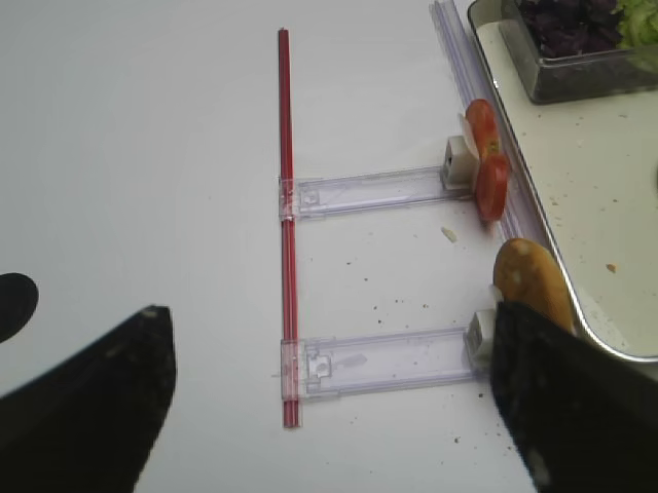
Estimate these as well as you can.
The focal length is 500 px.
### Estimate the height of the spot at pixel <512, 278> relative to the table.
It's 0.065 m up.

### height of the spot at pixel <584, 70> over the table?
It's 0.031 m up.

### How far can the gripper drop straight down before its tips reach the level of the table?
I'd estimate 0.211 m.

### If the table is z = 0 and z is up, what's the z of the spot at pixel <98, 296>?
Its height is 0.000 m.

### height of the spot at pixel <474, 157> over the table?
Its height is 0.045 m.

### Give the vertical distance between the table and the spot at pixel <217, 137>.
Its height is 0.000 m.

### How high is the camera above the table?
It's 0.327 m up.

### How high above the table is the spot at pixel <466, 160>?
Its height is 0.040 m.

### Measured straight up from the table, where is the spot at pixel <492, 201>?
Its height is 0.042 m.

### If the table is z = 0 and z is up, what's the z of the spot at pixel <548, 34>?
It's 0.033 m up.

